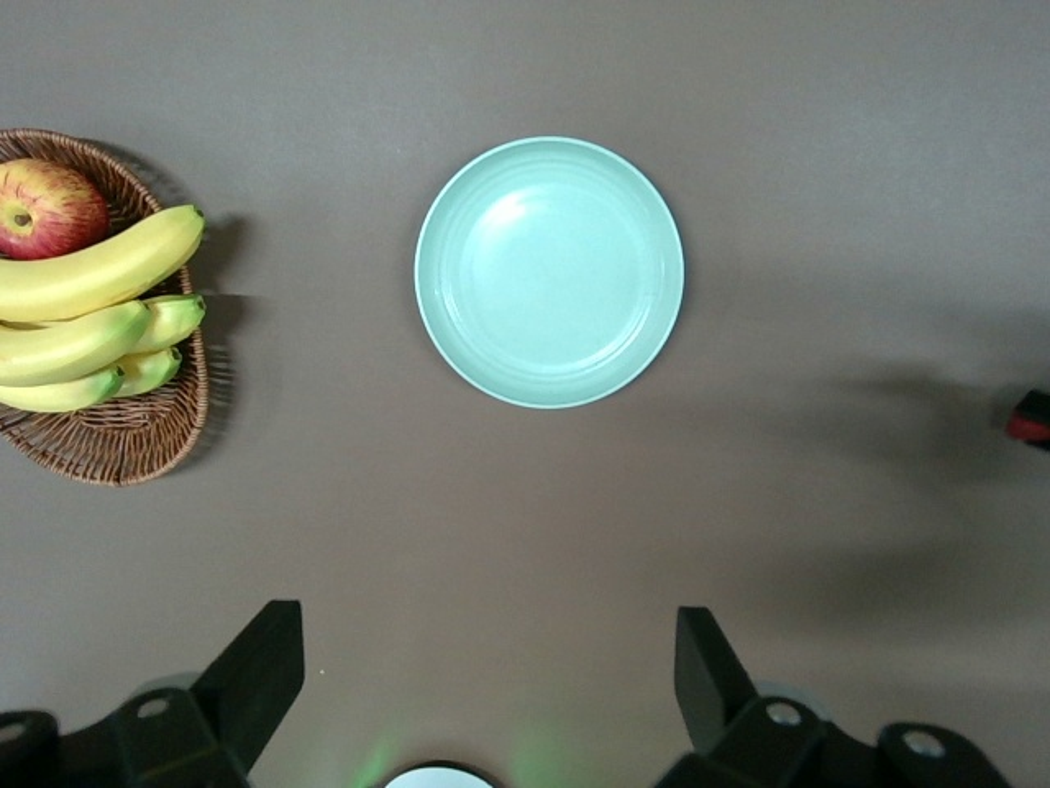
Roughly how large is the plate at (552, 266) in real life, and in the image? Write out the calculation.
Real span ≈ 20.1 cm
Edges: (549, 137), (549, 407)
Apparent span = 407 - 137 = 270 px
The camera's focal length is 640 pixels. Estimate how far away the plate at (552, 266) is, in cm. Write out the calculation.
Depth = focal length * real span / apparent span = 640 * 20.1 / 270 = 47.6 cm
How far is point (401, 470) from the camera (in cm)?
55.5
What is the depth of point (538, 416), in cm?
53.2
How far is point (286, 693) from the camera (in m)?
0.142
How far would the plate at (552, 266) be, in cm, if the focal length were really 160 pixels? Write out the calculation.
Depth = focal length * real span / apparent span = 160 * 20.1 / 270 = 11.9 cm
